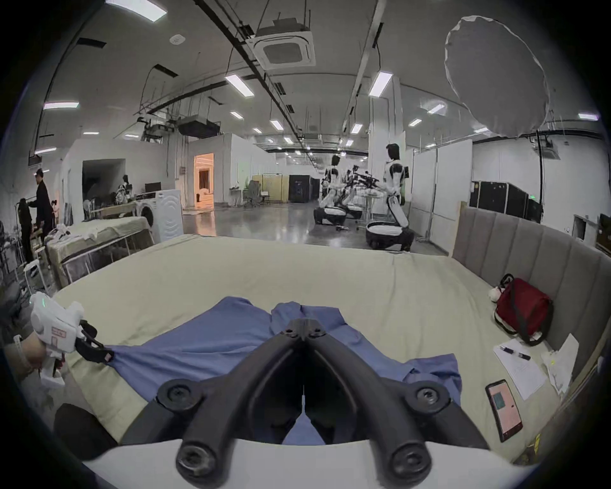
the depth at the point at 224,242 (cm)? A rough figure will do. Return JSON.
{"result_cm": 107}

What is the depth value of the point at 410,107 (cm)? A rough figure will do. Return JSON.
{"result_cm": 512}

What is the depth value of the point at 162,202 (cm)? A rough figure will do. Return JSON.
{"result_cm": 207}

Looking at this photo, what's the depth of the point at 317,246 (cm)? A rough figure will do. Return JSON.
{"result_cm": 108}

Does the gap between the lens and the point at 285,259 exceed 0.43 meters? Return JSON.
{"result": true}

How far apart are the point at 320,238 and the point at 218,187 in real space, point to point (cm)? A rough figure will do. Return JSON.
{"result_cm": 567}

